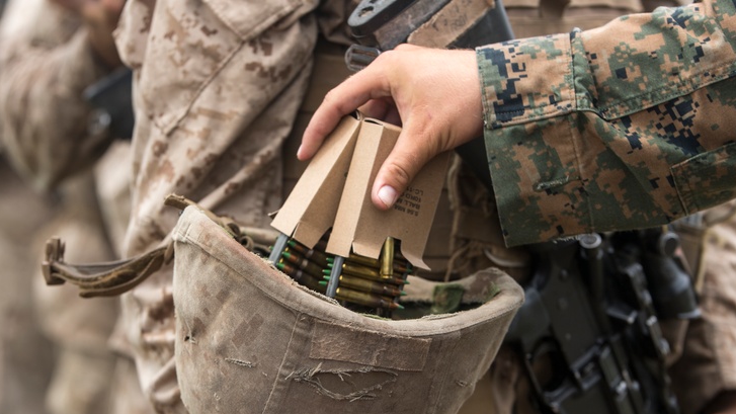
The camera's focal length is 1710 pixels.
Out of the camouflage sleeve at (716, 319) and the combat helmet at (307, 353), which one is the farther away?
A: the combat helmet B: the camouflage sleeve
B
